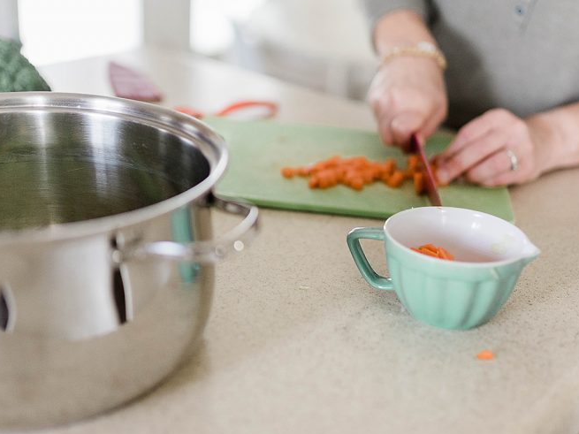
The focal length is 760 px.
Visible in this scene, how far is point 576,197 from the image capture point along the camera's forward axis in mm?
1003

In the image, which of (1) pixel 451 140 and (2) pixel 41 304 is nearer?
(2) pixel 41 304

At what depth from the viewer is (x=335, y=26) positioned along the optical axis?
231 cm

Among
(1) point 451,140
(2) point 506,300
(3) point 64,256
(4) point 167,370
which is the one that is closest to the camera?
(3) point 64,256

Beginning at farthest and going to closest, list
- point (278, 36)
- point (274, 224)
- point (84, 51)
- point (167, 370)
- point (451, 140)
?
1. point (84, 51)
2. point (278, 36)
3. point (451, 140)
4. point (274, 224)
5. point (167, 370)

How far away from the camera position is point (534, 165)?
1.01 meters

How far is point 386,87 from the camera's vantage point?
3.56 feet

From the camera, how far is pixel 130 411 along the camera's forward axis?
57cm

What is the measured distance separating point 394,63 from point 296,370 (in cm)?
65

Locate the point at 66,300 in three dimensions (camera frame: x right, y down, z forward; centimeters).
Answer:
(-14, 5, 49)

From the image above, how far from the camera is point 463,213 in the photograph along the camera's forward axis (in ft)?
2.41

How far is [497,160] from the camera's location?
978 mm

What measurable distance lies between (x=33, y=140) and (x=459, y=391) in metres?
0.42

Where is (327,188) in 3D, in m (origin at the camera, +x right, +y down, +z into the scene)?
(0.05, -0.04, 0.95)

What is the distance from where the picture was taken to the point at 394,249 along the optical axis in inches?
26.2

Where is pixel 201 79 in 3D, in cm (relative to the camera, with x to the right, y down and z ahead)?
(-16, -24, 136)

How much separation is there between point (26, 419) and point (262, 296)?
0.26 m

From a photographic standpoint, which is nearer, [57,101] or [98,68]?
[57,101]

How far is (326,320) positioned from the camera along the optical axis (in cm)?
69

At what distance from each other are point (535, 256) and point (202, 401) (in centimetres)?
30

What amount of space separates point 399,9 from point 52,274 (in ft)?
3.07

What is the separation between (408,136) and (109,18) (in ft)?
7.30

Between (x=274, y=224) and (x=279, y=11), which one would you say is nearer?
(x=274, y=224)
